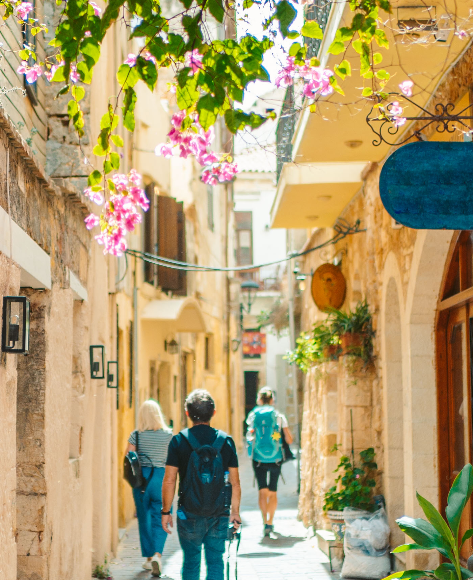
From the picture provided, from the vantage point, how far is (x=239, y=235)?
3778cm

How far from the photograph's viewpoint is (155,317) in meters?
15.4

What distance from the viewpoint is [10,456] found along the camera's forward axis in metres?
5.22

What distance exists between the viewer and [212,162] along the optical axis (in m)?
5.08

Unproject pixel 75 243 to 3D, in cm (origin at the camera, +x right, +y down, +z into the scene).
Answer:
(-130, -37, 851)

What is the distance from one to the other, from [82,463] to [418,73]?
401cm

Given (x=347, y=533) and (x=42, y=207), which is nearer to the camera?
(x=42, y=207)

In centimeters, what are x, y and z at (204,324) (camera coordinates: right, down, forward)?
(-53, 57, 1771)

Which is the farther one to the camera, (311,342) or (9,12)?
(311,342)

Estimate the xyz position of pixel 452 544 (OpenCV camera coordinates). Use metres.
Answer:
(1.00, 1.18, 5.16)

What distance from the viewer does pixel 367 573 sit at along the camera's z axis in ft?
31.0

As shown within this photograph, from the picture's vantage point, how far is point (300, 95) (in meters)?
7.15

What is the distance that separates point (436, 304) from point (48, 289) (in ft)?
11.9

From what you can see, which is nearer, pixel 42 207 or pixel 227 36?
pixel 227 36

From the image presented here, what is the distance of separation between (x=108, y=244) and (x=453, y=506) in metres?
2.37

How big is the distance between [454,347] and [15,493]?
423 centimetres

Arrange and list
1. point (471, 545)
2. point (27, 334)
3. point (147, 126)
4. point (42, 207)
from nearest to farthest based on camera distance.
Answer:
point (27, 334), point (42, 207), point (471, 545), point (147, 126)

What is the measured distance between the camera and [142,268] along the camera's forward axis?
15558 millimetres

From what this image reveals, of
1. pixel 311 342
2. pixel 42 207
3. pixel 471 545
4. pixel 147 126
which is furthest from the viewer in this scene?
pixel 147 126

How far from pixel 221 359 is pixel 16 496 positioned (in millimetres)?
20464

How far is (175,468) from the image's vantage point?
7.37 m

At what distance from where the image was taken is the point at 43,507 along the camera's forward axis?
636 cm

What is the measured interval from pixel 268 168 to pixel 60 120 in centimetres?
1535
